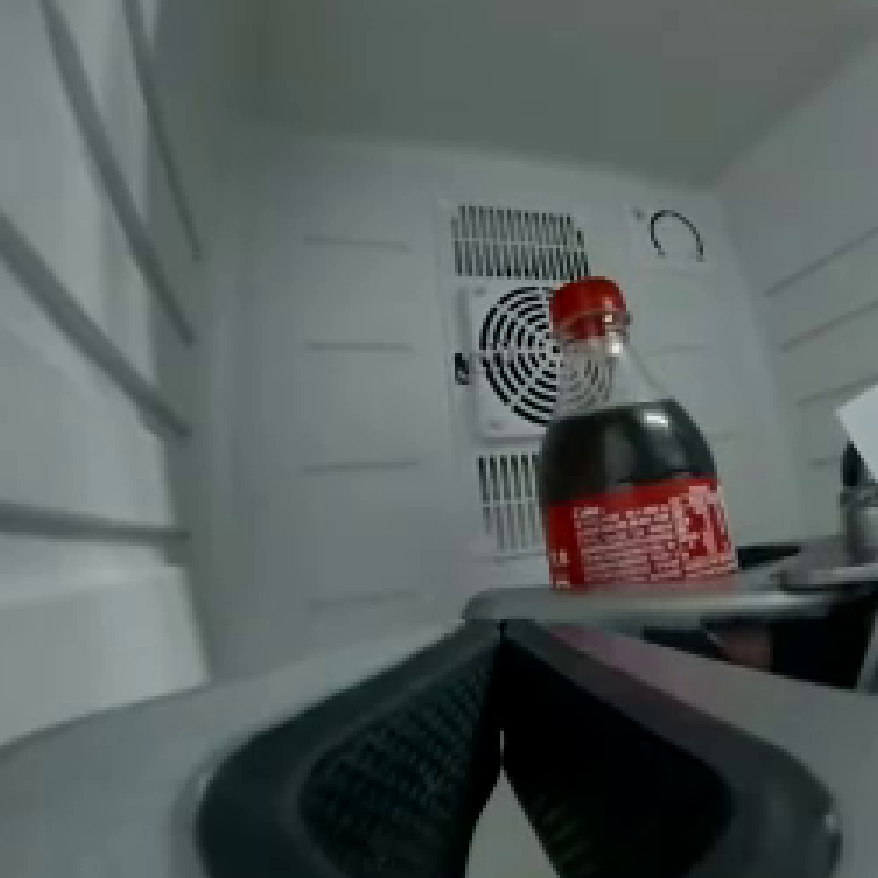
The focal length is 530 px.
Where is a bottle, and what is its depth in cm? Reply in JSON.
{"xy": [627, 480], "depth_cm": 15.3}
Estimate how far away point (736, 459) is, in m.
0.320
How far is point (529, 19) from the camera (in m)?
0.229
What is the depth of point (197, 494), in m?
0.190
